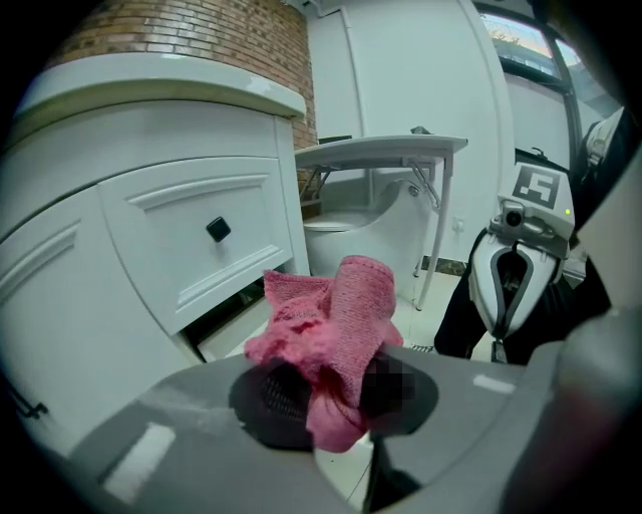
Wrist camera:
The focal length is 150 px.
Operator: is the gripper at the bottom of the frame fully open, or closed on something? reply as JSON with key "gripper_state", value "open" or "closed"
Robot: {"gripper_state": "closed"}
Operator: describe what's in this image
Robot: A gripper holds a crumpled pink cloth in front of a white cabinet with a drawer, with a white table, a toilet-like white fixture and a second gripper device in the background.
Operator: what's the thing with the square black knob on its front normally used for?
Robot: Storing things
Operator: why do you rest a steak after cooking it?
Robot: Resting lets the juices settle back into the meat so fewer run out when you cut it.
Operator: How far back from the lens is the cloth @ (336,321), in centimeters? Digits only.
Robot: 7
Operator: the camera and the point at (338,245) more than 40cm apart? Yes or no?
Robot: Yes
